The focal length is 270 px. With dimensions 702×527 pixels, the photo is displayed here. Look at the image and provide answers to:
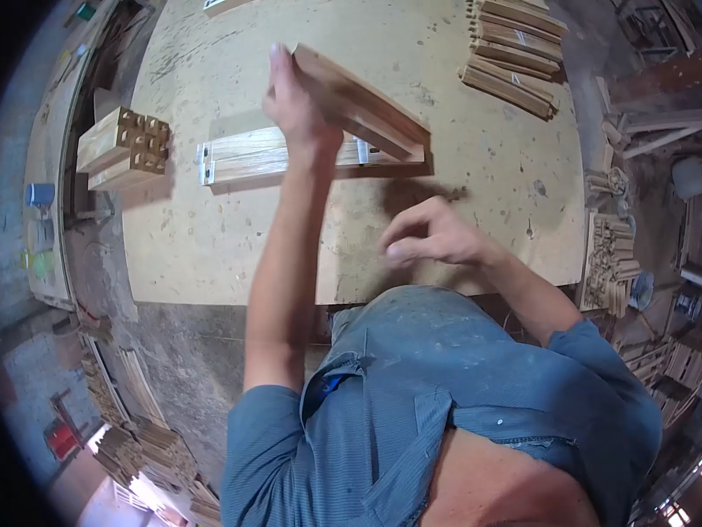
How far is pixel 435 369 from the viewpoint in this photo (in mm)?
250

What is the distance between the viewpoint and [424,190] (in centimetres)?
49.7

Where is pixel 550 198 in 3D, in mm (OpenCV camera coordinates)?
(443, -146, 469)

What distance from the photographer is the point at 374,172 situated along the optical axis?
1.619 ft

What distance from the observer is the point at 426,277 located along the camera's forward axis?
1.744ft

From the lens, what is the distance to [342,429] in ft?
0.683

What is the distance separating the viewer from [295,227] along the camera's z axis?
0.936 ft

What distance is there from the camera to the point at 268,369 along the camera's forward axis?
0.292 meters

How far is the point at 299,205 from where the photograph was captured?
0.278 meters

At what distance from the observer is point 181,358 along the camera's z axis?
5.295 ft

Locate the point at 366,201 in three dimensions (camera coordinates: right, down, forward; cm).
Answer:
(2.9, -11.8, 50.9)

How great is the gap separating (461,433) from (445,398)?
3.8 cm

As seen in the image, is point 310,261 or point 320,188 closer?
point 320,188

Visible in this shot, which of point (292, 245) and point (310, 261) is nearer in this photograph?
point (292, 245)

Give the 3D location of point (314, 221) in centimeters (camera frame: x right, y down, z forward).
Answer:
(-4.1, -4.7, 30.1)

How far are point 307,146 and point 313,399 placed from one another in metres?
0.255

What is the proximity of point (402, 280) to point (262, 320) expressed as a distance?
1.033 ft

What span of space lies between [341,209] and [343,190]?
38 millimetres

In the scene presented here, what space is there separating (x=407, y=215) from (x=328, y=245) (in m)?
0.249

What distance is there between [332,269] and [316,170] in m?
0.296
